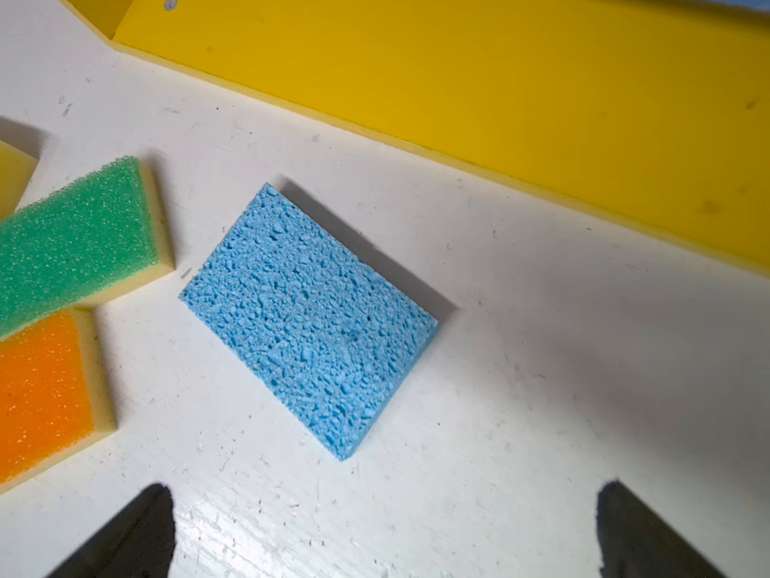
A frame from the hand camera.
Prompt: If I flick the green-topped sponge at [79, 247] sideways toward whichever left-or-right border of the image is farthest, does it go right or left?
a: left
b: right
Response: b

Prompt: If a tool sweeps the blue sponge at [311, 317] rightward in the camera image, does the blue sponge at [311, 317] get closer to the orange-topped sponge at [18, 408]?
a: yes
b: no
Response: b

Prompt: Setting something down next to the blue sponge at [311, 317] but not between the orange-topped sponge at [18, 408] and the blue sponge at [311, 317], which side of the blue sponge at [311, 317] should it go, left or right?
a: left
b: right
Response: b

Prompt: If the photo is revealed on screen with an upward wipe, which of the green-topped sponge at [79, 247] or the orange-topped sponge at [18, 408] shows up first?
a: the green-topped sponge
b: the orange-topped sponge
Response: b

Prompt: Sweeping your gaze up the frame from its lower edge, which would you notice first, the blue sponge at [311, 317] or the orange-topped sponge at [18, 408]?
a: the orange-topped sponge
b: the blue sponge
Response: a

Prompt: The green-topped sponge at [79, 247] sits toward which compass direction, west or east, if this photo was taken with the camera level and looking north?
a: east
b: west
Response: b

